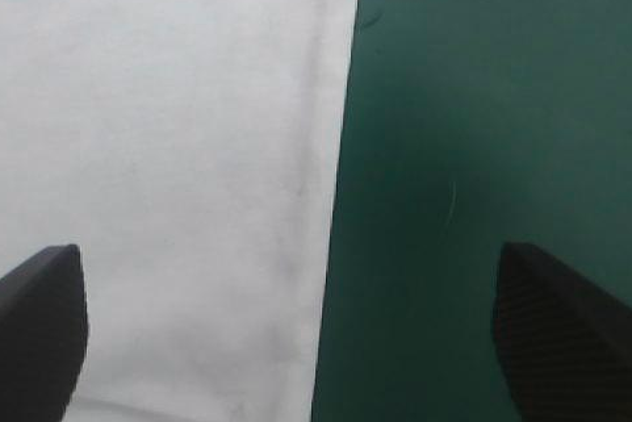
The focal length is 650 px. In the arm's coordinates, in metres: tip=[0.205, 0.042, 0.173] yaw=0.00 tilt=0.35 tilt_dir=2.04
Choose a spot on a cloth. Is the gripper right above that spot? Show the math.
Cloth: at (105, 21)
Where the gripper would land: (329, 199)
Gap right in the picture ≈ -0.080 m
Gap up in the picture ≈ 0.060 m
Picture right, in the arm's axes = (cos(yaw), sin(yaw)) = (cos(0.00), sin(0.00)) = (1.000, 0.000)
Picture up, in the arm's axes = (-sin(yaw), cos(yaw)) = (0.000, 1.000)
Move = gap right · picture right + gap up · picture up = -0.080 · (1.000, 0.000) + 0.060 · (0.000, 1.000) = (-0.080, 0.060) m
Target = tip + move = (0.205, 0.042) + (-0.080, 0.060) = (0.125, 0.102) m
Distance to move = √((-0.080)² + 0.060²) = 0.100 m
Lined up (within 0.02 m)? 0.100 ≥ 0.02, so no
